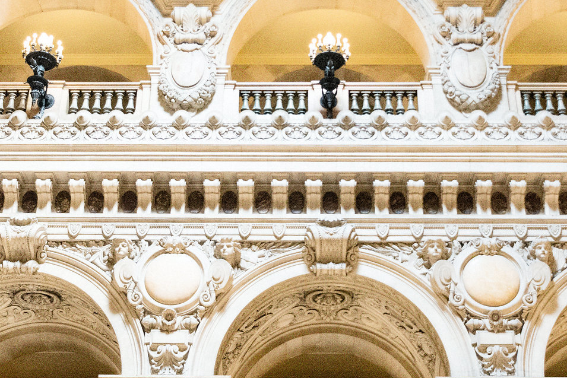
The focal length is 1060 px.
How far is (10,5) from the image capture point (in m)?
13.9

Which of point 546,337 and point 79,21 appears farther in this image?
point 79,21

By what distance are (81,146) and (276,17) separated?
376cm

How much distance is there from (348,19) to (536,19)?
106 inches

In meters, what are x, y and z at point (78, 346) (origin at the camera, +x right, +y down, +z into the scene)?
(-2.56, 1.96, 13.46)

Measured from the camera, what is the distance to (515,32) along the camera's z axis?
44.6ft

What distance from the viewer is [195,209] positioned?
12.1m

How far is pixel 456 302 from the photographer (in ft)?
37.1

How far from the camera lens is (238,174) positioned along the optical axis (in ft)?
38.7

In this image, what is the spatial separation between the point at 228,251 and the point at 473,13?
4.49 meters

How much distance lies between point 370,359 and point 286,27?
16.2ft

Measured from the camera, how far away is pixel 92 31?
15.3 meters

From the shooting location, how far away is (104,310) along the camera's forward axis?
1152cm

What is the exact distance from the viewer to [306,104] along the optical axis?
12.9 meters

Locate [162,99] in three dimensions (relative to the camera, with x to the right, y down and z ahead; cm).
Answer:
(-146, -108, 1279)

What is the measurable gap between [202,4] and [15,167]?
3291 mm

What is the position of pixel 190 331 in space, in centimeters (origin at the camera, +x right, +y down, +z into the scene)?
(-97, 149, 1132)

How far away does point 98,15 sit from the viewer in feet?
49.0

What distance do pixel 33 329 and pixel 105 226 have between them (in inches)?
86.7

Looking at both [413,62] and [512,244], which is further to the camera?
[413,62]

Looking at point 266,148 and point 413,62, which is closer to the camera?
point 266,148
